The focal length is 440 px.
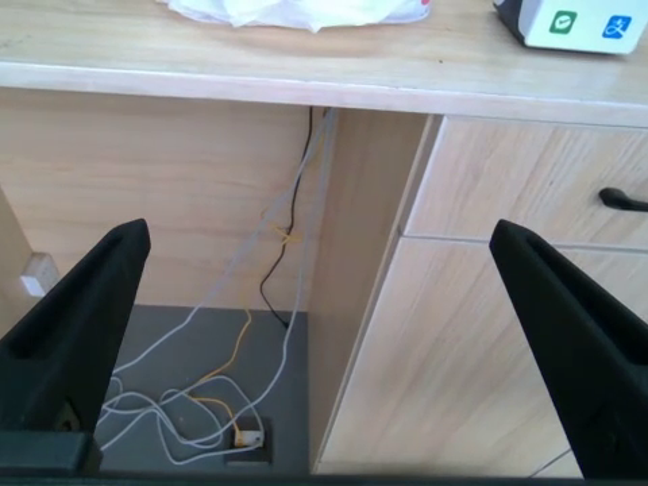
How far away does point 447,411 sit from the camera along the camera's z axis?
0.730 metres

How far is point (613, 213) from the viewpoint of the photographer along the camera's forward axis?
0.425m

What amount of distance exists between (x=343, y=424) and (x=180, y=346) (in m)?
0.608

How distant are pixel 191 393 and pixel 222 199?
50.8cm

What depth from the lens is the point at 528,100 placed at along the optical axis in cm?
33.3

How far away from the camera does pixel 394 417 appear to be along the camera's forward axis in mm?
736

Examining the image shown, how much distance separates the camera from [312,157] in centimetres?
92.0

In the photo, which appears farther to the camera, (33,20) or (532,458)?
(532,458)

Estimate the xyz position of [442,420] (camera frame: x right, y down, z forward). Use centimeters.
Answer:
(19.5, 29.8, 75.4)

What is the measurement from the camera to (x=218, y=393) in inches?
43.89

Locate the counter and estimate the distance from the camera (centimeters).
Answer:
(265, 78), 30.9 centimeters

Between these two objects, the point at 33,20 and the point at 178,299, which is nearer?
the point at 33,20

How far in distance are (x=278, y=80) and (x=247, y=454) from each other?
0.966m

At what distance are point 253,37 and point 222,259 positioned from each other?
2.775 ft

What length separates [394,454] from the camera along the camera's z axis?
856 millimetres

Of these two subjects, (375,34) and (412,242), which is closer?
(375,34)

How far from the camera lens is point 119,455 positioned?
1.003 metres

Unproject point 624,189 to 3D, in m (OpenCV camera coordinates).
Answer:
(0.256, -0.046, 0.402)
